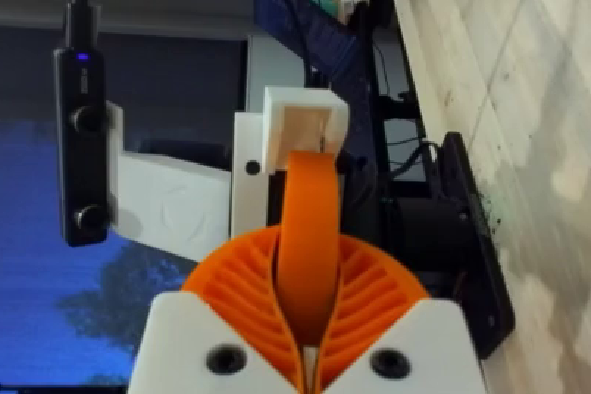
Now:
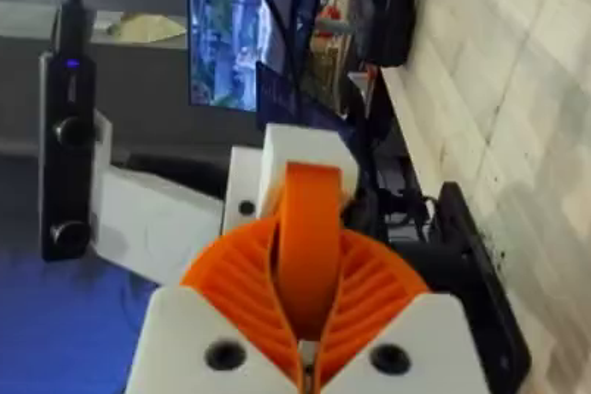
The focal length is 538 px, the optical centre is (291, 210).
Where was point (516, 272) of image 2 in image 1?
[509, 240]
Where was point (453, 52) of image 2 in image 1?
out of view
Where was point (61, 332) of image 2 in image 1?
hidden
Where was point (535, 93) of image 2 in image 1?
[545, 76]
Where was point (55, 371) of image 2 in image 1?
[63, 249]
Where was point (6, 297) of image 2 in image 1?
[7, 179]
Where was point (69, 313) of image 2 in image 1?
hidden
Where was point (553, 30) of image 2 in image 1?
[570, 17]
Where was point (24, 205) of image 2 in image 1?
[12, 83]
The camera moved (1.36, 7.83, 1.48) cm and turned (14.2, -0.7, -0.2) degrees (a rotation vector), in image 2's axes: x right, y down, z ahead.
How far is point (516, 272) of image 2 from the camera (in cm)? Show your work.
Same point in image 1: (509, 240)
Lens distortion: small
Corrected for the turn = (509, 240) rotated by (-14.2, 0.7, 0.2) degrees = (527, 380)
Shift in y = 380 - 272 = 108 px
Pixels from centre = 380 - 210 = 170 px
Depth = (focal length × move down - pixels from centre × move ahead) / shift = (538 × 7.83 - 170 × 1.48) / 108 = (4212.54 - 251.6) / 108 = 3960.94 / 108 = 36.7 cm
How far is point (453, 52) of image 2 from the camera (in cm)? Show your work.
Same point in image 1: out of view, so can't triangulate
Depth by eye ≈ 50.9 cm
